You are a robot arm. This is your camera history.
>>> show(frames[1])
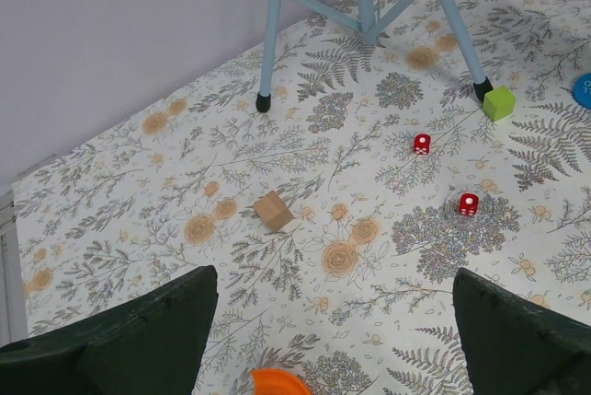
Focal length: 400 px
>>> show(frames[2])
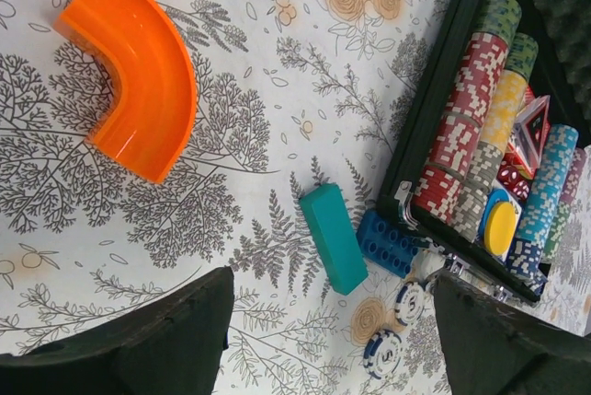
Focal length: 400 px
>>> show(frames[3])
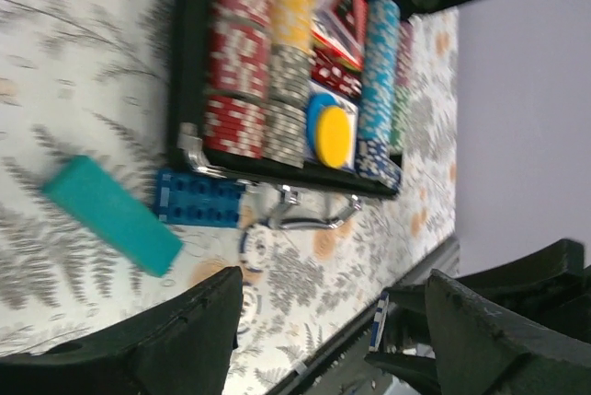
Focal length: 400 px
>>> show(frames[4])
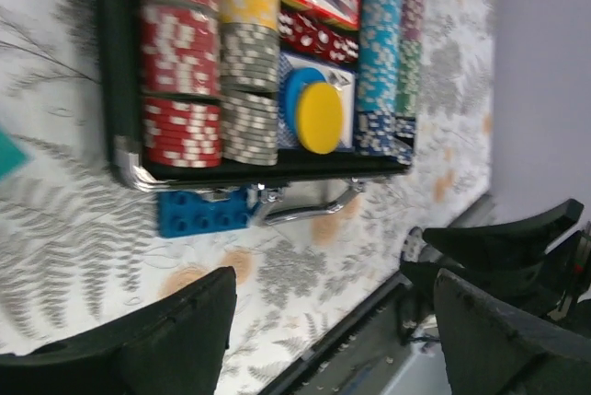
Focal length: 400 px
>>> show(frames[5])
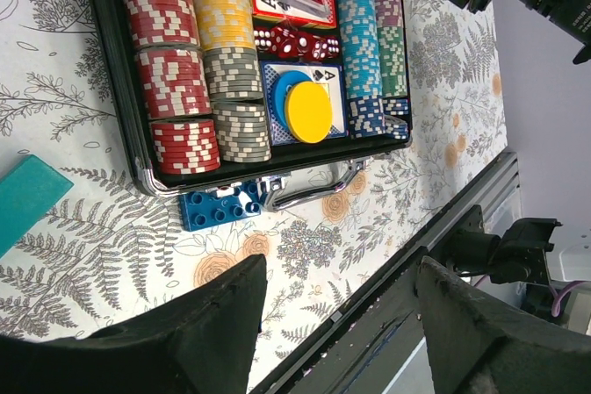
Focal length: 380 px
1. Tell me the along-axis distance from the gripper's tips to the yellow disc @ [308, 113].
18 cm.
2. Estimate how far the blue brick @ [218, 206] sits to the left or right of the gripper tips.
Left 9 cm.
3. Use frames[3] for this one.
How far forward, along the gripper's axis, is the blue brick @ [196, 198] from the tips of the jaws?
9 cm.
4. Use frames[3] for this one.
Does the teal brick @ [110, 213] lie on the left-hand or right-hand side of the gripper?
Left.
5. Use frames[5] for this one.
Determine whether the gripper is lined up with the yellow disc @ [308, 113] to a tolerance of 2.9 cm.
Nope.
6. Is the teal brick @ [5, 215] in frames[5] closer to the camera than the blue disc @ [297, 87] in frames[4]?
Yep.
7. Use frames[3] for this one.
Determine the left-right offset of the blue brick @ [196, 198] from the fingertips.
Left 9 cm.
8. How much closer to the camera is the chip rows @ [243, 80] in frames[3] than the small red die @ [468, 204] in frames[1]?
17 cm.
